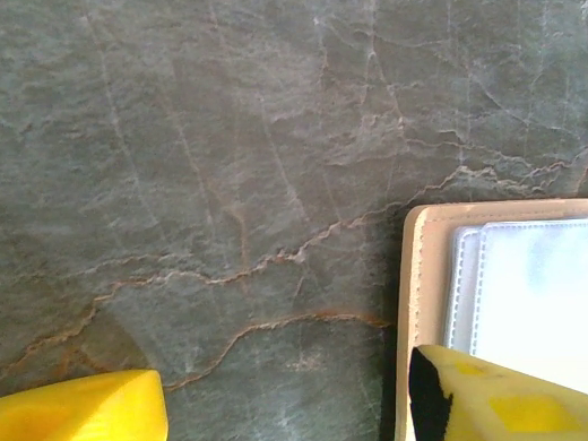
How far away from the viewer does the surface at [150, 96] sit (centimetres)? Answer in JSON. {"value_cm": 8.0}
Is the surface at [469, 132] farther from the camera than the surface at [135, 127], or is it the other way around? Answer in JSON. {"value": "surface at [469, 132]"}
Is the gap between the camera and the surface at [375, 149] smaller than 19 cm? Answer in JSON. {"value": true}
depth of the surface at [153, 249]
Report lengths in centimetres. Answer in JSON. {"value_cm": 8.5}
Depth of the surface at [333, 416] from the viewer (centimetres)? Answer in JSON. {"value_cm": 11.0}
If I'm looking through this camera, how far away is the surface at [349, 128] (centimetres)? Answer in JSON. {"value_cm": 9.9}
Q: distance between the surface at [333, 416] and the surface at [375, 149] (centimetres)? Answer in JSON. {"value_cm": 6.5}
